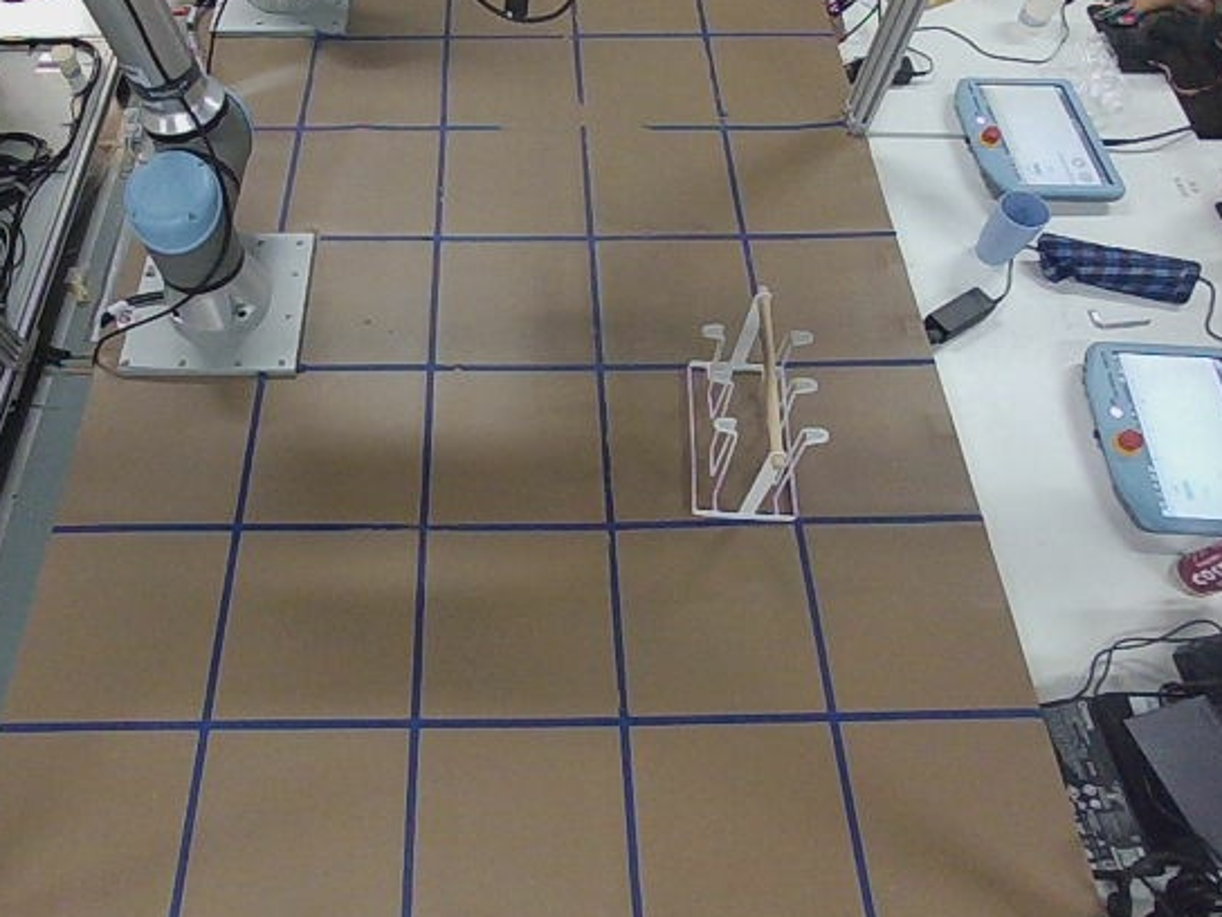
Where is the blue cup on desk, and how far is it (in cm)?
(1020, 214), 131.2 cm
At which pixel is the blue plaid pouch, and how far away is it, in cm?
(1101, 268), 131.0 cm
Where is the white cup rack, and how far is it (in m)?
(746, 448), 1.107 m
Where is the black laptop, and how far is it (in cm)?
(1146, 776), 90.3 cm
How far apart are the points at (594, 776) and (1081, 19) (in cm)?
176.2
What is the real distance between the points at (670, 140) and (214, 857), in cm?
121.3
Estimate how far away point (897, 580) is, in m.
1.021
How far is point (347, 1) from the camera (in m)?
1.575
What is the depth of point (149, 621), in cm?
100.3
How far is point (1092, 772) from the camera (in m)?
0.921
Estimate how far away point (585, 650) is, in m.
0.983
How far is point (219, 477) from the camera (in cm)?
109.8
